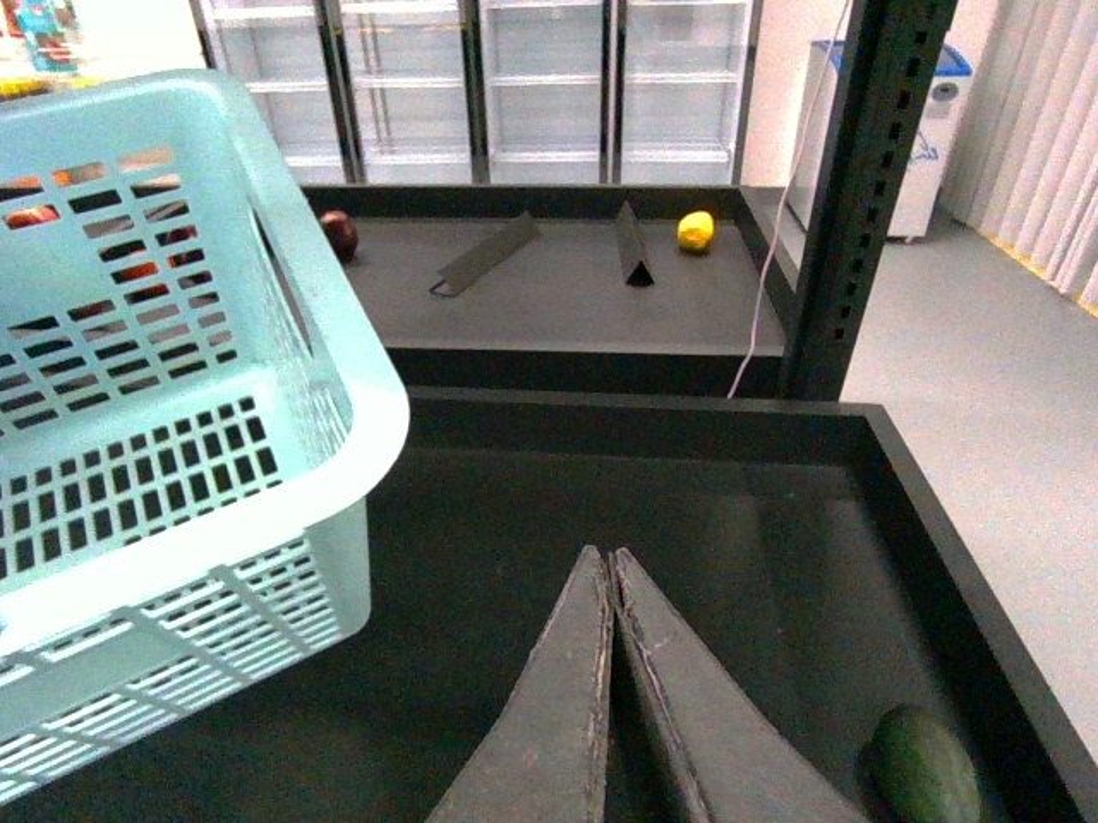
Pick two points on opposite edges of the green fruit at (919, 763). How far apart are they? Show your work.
Physical span ≈ 6.7 cm
Edge pixels: (867, 763), (971, 763)
Apparent span = 971 − 867 = 104 px
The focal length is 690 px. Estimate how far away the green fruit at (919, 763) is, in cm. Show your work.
Distance from the camera = focal length × physical span / apparent span = 690 × 6.7 / 104 = 44.5 cm
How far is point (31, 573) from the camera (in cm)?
38.0
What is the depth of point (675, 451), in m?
0.77
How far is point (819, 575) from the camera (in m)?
0.63
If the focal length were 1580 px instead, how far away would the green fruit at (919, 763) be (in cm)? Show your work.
Distance from the camera = focal length × physical span / apparent span = 1580 × 6.7 / 104 = 101.8 cm
